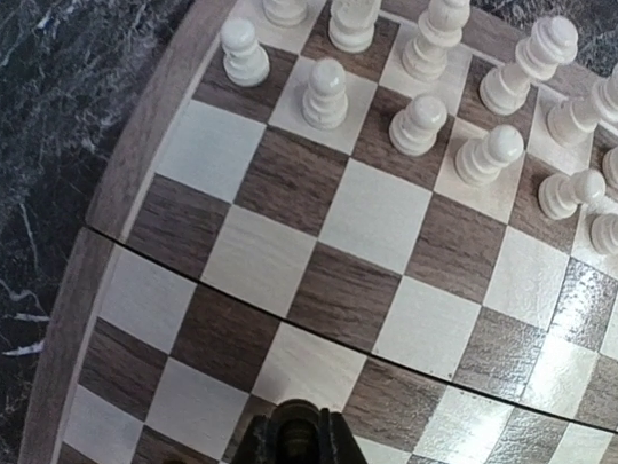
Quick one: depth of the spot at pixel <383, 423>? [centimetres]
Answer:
Around 12.3 centimetres.
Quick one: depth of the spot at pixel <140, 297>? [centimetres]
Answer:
Around 12.7 centimetres.
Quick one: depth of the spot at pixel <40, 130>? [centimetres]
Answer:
Around 15.9 centimetres.
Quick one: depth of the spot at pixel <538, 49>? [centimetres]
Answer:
Around 9.2 centimetres.
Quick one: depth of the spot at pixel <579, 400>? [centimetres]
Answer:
Around 12.2 centimetres.
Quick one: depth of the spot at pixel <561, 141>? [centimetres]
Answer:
Around 12.9 centimetres.
